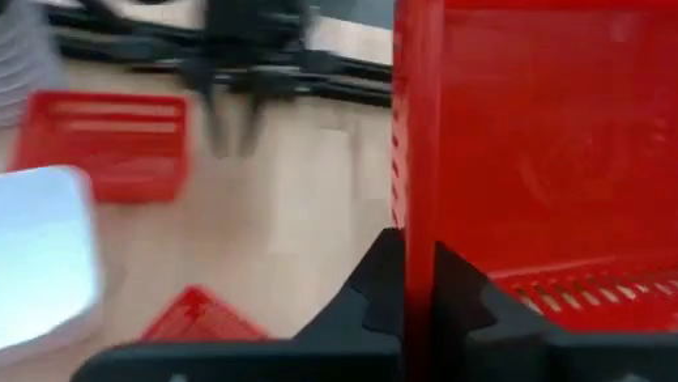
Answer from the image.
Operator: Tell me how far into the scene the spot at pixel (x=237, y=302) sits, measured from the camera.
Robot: 42.1 centimeters.
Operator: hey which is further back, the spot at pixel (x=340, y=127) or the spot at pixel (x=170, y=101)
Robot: The spot at pixel (x=340, y=127).
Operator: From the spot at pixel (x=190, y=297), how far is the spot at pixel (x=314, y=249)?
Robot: 13.5 centimeters.
